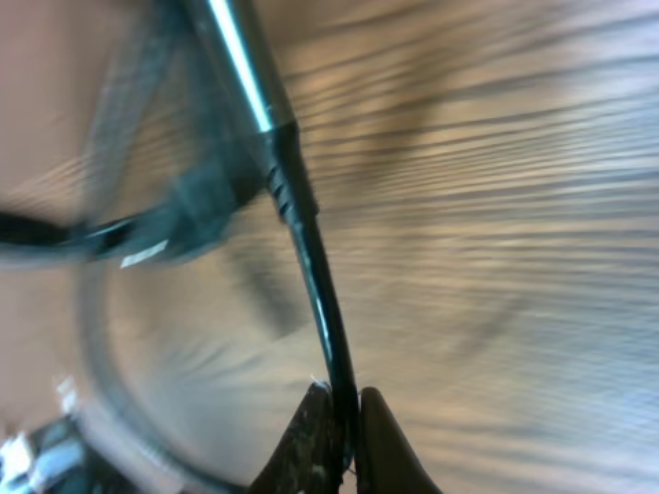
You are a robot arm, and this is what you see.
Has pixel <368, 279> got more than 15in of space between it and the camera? No
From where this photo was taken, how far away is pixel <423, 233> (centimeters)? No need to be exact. 17cm
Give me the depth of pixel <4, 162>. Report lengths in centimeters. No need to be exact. 61cm
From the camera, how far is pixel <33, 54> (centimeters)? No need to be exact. 41cm
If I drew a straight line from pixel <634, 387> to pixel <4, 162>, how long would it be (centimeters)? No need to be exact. 73cm
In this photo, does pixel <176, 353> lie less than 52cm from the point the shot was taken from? Yes
